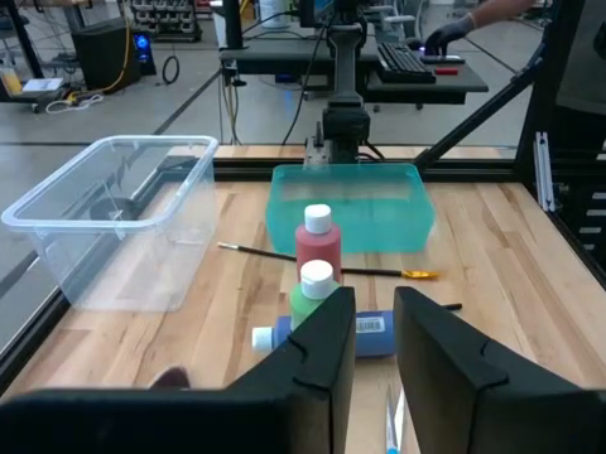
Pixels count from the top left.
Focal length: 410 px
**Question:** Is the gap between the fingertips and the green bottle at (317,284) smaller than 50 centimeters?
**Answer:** Yes

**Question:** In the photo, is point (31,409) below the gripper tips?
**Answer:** Yes

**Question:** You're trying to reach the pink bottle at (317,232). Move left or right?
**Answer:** Left

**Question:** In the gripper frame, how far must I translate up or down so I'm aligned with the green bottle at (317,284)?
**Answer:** 9.9 centimeters down

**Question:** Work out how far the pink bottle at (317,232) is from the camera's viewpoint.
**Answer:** Roughly 42.4 centimeters

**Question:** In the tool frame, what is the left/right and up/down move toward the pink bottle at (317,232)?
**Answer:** 3.4 centimeters left and 9.0 centimeters down

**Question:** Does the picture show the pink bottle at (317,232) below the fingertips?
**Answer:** No

